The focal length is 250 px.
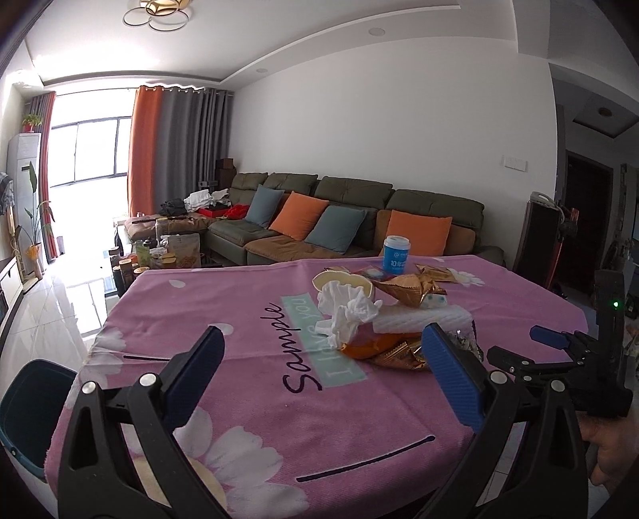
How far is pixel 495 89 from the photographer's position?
117.1 cm

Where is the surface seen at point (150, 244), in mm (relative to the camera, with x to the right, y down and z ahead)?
(-1109, -85, 1296)

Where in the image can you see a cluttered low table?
(159,247)

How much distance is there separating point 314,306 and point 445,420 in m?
0.25

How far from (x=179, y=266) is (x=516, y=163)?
2.19m

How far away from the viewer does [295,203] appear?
2089 millimetres

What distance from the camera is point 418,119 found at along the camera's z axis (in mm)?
1672

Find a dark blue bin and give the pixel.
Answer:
[30,407]

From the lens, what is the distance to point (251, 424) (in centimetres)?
16.3

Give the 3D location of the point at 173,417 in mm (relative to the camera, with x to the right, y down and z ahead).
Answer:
(-49, 52, 57)

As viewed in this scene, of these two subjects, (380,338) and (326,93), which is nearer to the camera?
(380,338)

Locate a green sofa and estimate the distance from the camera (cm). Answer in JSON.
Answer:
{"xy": [370, 229], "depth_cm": 176.5}

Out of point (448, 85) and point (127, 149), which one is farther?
point (127, 149)

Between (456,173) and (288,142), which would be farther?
(288,142)

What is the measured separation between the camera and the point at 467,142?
1.46 m

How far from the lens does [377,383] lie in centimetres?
22.5

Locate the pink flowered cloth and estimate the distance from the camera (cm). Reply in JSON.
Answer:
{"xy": [239, 403], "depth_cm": 18.3}

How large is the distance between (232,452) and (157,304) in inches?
10.26

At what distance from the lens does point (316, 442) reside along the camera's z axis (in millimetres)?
155

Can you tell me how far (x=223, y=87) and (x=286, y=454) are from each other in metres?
4.39

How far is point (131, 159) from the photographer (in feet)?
8.16
